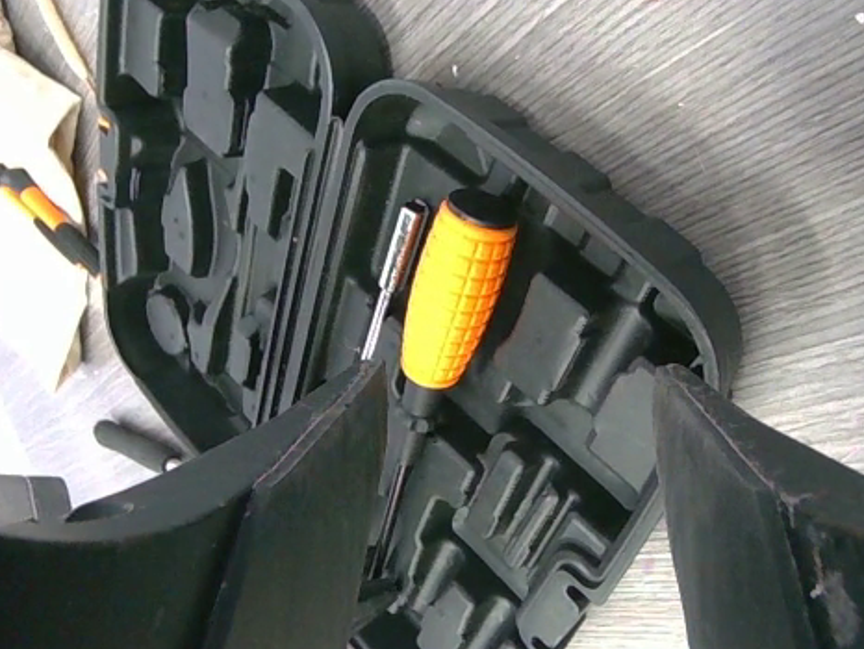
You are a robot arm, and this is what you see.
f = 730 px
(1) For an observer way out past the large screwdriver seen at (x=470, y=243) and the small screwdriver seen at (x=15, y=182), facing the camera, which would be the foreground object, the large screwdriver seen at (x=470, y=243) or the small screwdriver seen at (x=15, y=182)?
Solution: the small screwdriver
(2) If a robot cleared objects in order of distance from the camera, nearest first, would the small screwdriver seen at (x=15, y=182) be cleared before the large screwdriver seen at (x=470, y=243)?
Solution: no
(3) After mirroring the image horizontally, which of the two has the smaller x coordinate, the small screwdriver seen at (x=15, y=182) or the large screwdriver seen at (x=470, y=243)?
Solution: the large screwdriver
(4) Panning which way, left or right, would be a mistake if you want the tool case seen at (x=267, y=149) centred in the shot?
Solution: right
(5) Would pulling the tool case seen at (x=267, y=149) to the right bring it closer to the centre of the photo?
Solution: yes
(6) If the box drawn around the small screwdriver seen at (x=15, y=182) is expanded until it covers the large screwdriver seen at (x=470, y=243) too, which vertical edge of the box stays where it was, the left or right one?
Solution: left
